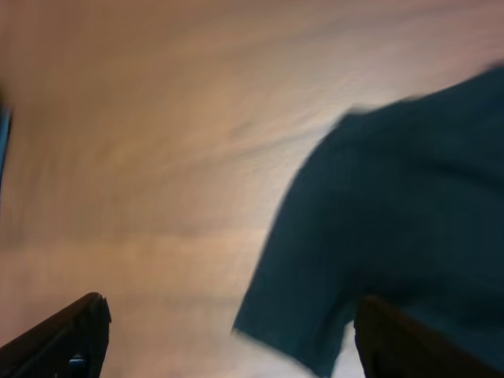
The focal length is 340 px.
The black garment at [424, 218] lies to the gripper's right.
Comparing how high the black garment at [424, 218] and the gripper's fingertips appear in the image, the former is higher.
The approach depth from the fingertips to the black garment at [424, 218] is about 22 cm.
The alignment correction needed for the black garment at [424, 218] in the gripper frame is 19 cm right and 10 cm down.
